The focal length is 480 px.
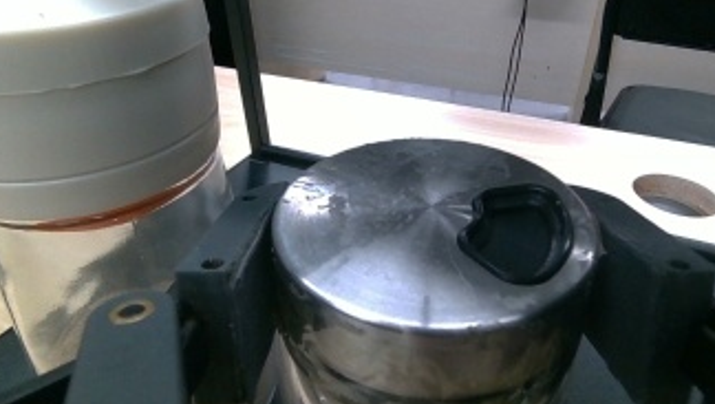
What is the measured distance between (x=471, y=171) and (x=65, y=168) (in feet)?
0.242

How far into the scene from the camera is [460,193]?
0.291ft

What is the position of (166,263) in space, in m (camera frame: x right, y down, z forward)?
(-0.038, 0.012, 0.098)

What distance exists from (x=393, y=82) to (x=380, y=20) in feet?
0.654

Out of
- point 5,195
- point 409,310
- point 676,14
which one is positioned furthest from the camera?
point 676,14

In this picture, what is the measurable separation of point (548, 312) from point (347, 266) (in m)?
0.030

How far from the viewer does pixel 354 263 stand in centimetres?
7.5

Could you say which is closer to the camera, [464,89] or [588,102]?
[588,102]

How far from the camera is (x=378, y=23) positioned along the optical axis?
1.502m

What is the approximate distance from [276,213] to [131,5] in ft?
0.140

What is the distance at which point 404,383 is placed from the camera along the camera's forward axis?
0.069 metres

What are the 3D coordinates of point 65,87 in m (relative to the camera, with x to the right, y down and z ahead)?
(-0.046, -0.018, 0.078)

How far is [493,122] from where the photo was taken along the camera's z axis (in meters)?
0.399

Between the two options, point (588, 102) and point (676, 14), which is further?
point (588, 102)

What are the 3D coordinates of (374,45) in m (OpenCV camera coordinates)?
(0.055, -0.506, 1.548)

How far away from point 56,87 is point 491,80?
1.469 meters

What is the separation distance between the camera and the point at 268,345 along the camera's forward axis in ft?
0.280

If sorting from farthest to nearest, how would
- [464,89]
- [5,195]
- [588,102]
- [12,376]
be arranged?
[464,89] > [588,102] > [12,376] > [5,195]

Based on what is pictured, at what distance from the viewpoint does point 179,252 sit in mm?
95

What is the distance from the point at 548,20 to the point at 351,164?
4.499 ft

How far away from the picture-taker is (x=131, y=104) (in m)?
0.085

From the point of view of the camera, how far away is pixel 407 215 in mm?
84

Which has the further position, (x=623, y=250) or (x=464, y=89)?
(x=464, y=89)
